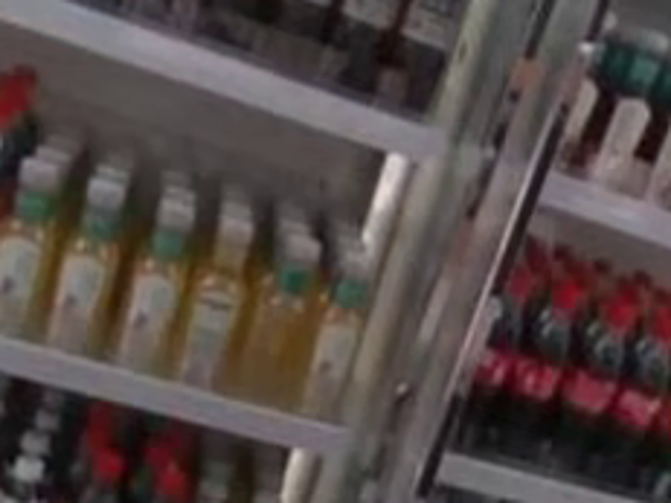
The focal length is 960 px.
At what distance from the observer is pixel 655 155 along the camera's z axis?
1.155 m

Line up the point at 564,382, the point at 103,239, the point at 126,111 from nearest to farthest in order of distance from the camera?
the point at 103,239 < the point at 564,382 < the point at 126,111

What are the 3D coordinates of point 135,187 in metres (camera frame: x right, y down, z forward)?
(-0.226, -0.071, 1.102)

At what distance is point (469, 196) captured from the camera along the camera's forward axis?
3.300 ft

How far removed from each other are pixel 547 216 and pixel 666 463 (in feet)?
1.345

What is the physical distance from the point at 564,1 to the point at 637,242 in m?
0.618

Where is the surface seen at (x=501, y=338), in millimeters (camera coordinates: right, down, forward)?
(198, 104, 1133)

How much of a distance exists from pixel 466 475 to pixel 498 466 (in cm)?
4.0

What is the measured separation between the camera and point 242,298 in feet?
3.613

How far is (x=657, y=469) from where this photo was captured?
1.206m

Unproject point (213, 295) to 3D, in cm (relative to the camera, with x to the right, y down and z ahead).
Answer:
(-13.4, 4.9, 106.9)

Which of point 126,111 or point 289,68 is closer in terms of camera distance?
point 289,68

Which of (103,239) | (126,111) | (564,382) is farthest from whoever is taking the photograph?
(126,111)

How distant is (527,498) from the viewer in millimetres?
1160

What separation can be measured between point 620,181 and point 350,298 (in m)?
0.356

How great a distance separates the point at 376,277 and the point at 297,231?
0.351ft

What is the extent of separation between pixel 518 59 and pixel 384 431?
0.419 m

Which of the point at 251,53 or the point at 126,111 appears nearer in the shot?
the point at 251,53

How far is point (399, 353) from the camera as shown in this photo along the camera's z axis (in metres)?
1.064

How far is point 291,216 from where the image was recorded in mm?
1163

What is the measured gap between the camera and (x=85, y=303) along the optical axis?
104.7 cm

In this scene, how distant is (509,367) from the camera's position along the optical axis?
3.742 feet

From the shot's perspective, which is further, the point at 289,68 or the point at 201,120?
the point at 201,120
